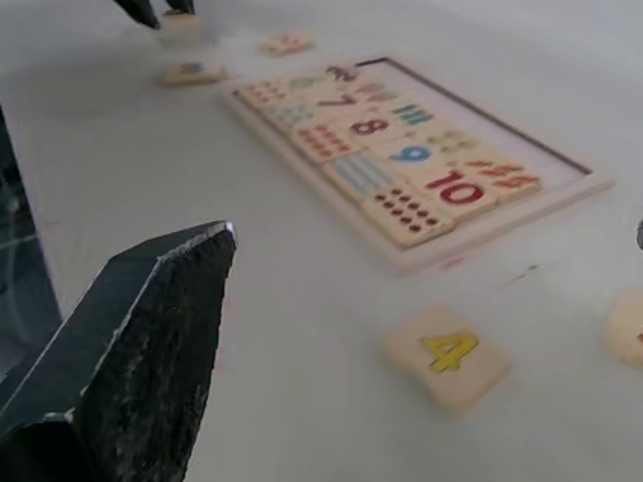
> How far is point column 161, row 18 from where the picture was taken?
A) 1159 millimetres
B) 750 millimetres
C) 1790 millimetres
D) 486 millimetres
D) 486 millimetres
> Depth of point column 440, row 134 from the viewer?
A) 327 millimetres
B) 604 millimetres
A) 327 millimetres
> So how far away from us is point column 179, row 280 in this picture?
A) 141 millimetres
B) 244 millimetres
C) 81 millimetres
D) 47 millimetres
C) 81 millimetres
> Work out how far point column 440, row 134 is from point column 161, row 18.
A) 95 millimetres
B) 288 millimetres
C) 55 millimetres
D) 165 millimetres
B) 288 millimetres
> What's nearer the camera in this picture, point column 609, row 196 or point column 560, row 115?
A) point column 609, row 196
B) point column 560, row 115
A) point column 609, row 196
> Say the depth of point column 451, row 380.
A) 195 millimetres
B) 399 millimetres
A) 195 millimetres
